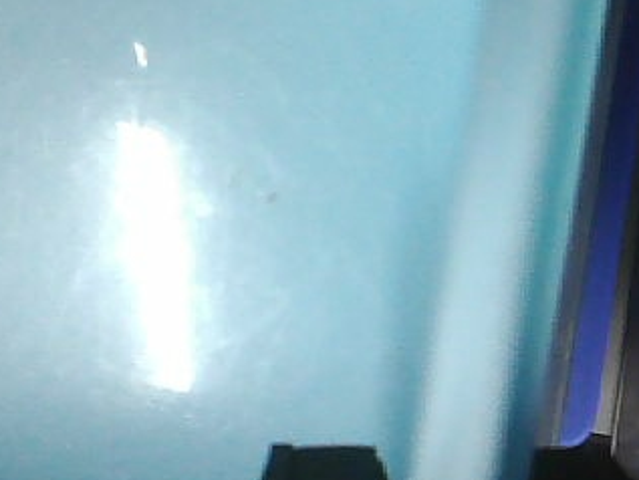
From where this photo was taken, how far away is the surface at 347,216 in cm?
18.1 cm
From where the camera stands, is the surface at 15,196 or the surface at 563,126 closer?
the surface at 563,126
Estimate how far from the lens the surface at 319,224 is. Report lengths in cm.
18.2 cm
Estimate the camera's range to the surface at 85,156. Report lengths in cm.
19.1 cm
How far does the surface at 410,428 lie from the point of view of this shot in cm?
17.4 cm
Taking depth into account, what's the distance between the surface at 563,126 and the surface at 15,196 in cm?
12.1 cm
